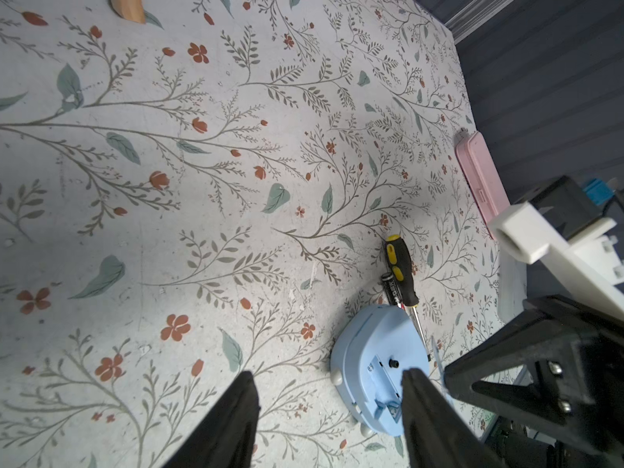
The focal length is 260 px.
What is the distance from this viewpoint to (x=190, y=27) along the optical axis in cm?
21.8

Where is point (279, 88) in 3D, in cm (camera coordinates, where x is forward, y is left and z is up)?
(26.2, 3.1, 13.5)

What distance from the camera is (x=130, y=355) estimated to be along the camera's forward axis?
0.159 metres

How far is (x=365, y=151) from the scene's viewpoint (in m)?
0.321

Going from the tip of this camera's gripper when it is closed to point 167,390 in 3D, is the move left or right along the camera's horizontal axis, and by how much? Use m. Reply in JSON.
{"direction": "left", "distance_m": 0.094}

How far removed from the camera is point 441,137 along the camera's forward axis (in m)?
0.459

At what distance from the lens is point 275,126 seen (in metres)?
0.250

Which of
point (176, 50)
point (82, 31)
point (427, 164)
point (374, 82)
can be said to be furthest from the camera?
point (427, 164)

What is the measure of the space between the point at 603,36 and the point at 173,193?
709mm

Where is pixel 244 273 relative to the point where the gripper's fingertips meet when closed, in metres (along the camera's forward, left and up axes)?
(0.112, 0.057, 0.021)

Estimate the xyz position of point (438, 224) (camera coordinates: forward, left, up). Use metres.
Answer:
(0.395, -0.197, 0.013)

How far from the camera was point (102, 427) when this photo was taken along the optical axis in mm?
147

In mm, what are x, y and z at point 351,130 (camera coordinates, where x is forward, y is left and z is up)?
(314, -48, 117)

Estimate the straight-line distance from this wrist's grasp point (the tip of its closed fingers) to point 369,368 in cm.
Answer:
13.4

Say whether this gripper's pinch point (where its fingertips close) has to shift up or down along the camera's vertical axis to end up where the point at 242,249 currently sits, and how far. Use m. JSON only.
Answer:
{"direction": "up", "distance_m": 0.039}

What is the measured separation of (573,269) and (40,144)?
30.7 cm

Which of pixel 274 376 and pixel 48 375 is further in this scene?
pixel 274 376

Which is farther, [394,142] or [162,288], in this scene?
[394,142]

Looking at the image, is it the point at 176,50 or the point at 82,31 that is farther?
the point at 176,50

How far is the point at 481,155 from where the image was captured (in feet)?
1.570

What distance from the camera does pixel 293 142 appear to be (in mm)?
259

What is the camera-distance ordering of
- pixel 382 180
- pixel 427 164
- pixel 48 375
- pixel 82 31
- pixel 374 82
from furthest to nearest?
pixel 427 164
pixel 374 82
pixel 382 180
pixel 82 31
pixel 48 375

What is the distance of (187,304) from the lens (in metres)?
0.181

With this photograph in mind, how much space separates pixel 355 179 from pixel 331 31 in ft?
0.597

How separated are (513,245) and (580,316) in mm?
51

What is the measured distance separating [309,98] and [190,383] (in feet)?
0.860

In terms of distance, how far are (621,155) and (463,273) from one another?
0.356 metres
